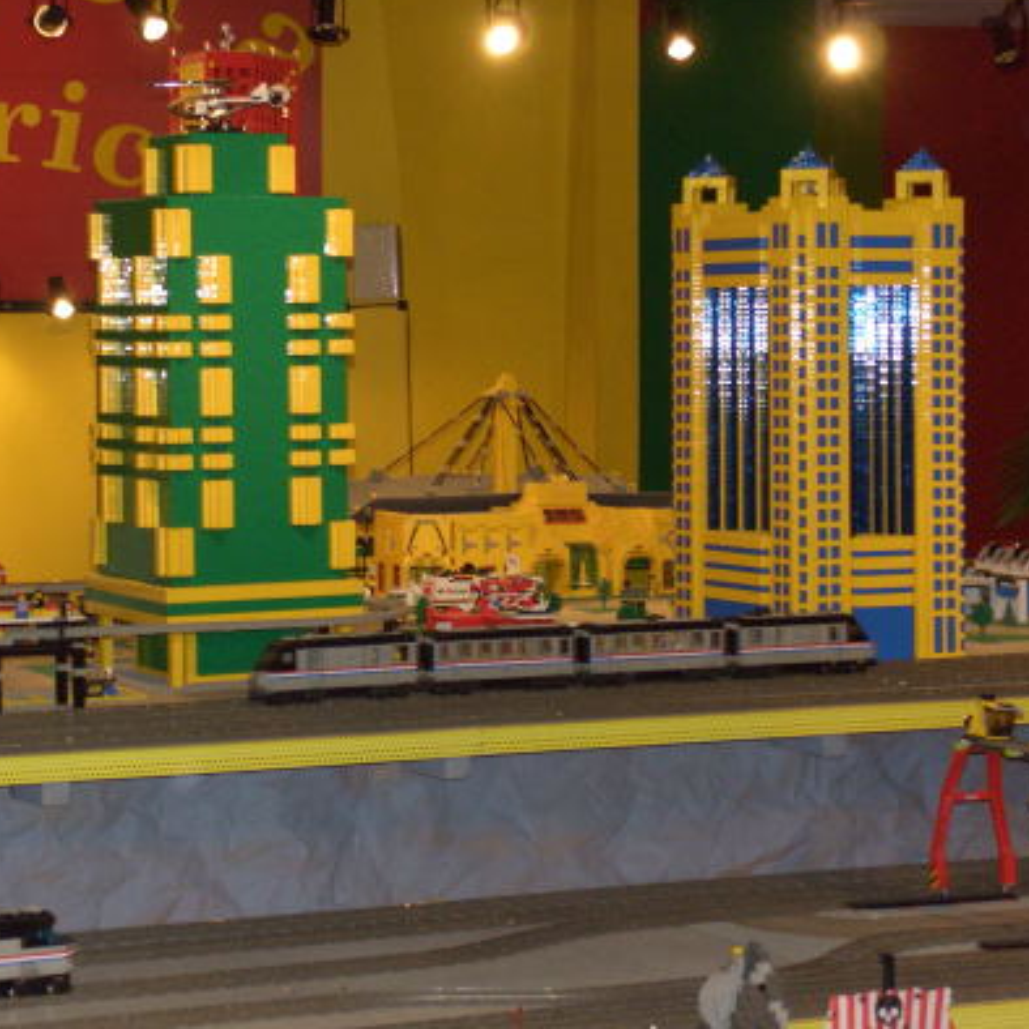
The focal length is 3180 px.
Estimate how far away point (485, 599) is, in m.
5.29
